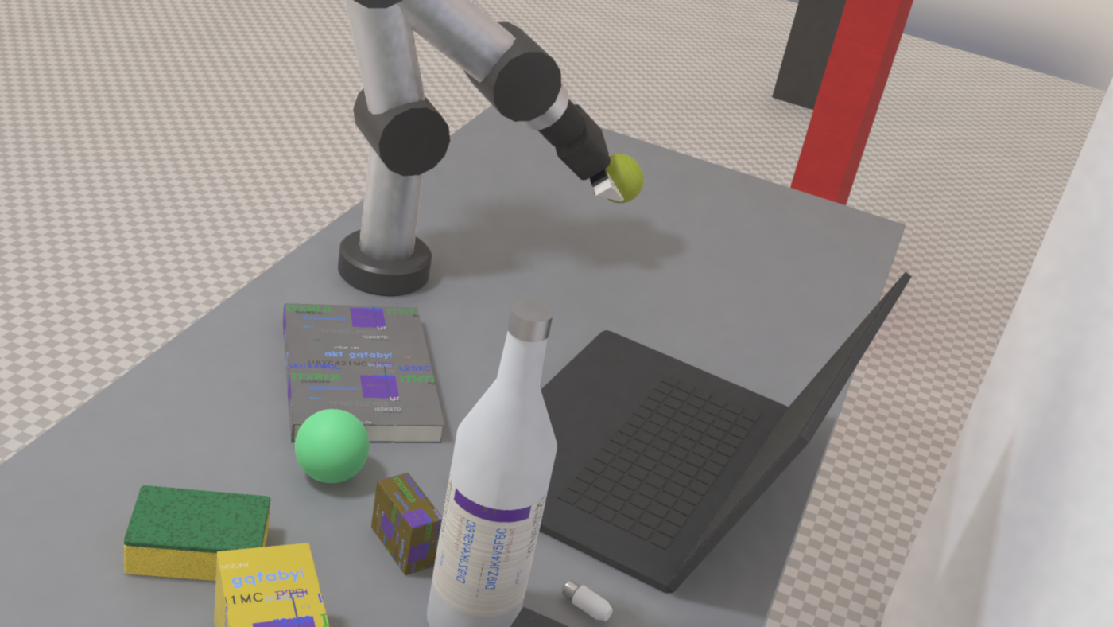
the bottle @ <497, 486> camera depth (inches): 36.1
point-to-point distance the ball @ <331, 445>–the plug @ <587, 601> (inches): 10.3
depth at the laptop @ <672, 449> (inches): 49.7
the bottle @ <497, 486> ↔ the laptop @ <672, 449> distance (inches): 14.9
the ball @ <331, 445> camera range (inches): 43.6
